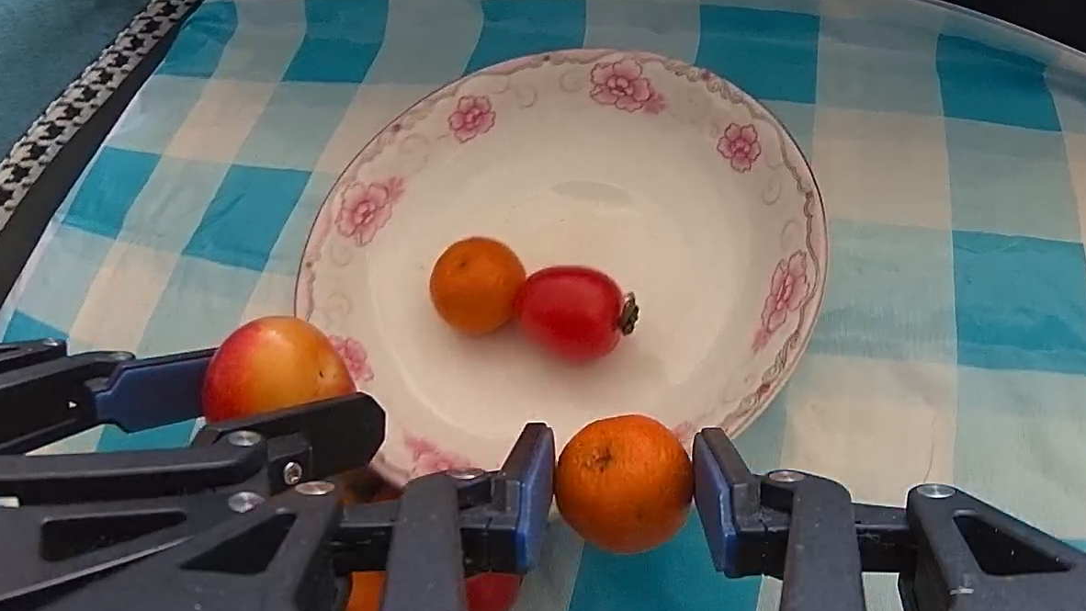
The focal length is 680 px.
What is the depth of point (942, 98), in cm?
26.7
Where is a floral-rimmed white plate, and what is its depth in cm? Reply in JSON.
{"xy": [637, 165], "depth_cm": 26.3}
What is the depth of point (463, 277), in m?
0.222
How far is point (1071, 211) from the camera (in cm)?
22.8
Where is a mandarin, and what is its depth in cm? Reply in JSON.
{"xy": [626, 480], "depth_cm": 12.8}
